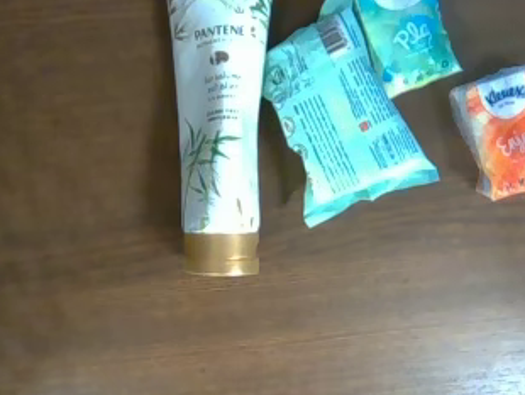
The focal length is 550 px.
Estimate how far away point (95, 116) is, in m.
0.36
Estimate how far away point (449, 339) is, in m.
0.39
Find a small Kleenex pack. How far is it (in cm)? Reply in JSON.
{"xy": [407, 21], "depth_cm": 32.3}
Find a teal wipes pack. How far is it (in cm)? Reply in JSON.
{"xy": [351, 111], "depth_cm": 32.5}
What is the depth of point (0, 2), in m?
0.35
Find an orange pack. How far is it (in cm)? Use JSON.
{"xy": [517, 133], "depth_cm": 33.8}
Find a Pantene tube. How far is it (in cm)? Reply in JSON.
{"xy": [219, 102], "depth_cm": 32.1}
